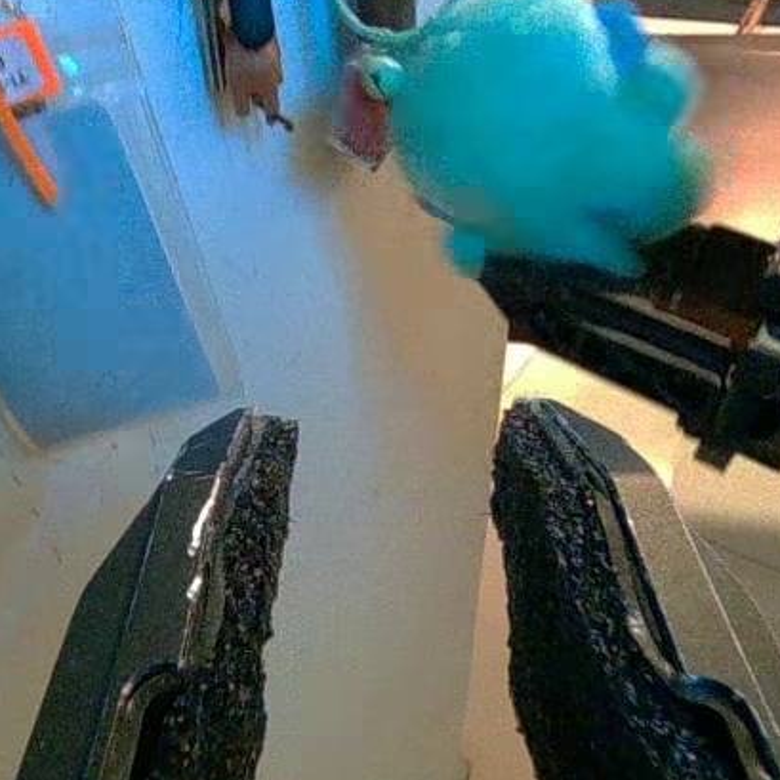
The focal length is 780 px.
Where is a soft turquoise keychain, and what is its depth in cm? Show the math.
Position in the image: (540, 109)
Endpoints: (391, 129), (631, 9)
Size in pixels = sqrt((631 - 391)^2 + (129 - 9)^2) = 268 px
Actual size ≈ 7.0 cm
Depth = focal length * actual size / size in pixels = 780 * 7.0 / 268 = 20.4 cm
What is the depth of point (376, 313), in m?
0.34
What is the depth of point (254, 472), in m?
0.10
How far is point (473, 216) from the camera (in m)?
0.22
